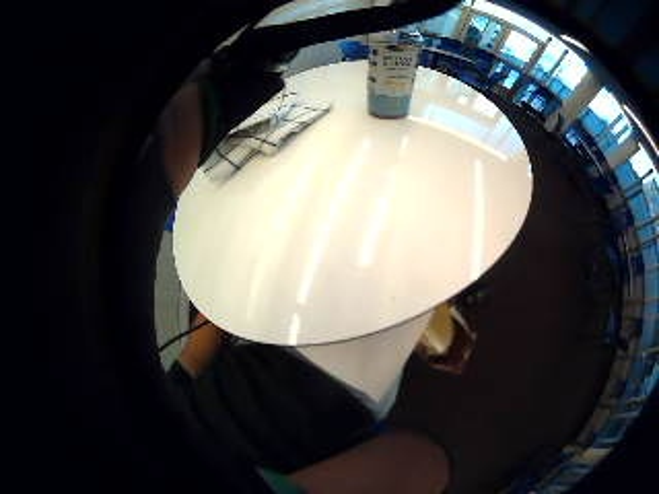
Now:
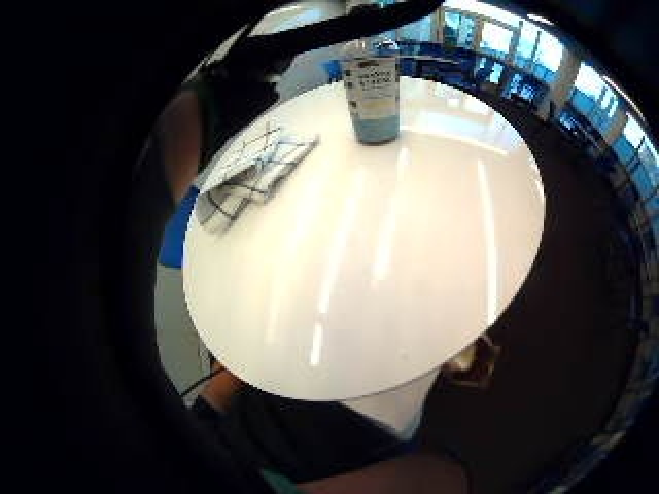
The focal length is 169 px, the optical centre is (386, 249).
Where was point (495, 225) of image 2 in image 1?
[482, 206]
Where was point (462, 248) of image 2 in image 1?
[450, 217]
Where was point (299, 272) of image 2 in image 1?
[298, 217]
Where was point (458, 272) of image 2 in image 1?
[444, 237]
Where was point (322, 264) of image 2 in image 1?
[321, 212]
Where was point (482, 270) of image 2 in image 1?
[466, 240]
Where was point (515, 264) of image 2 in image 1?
[497, 242]
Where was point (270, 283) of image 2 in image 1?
[267, 226]
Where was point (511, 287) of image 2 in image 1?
[491, 261]
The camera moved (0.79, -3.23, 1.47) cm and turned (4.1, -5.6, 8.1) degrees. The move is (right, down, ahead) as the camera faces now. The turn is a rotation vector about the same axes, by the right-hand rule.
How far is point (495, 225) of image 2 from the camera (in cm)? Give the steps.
Same point in image 1: (482, 206)
Lens distortion: too large to triangulate
Depth by eye ≈ 16.3 cm
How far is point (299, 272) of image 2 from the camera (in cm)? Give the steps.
Same point in image 1: (298, 217)
Lens distortion: too large to triangulate
Depth by eye ≈ 15.4 cm
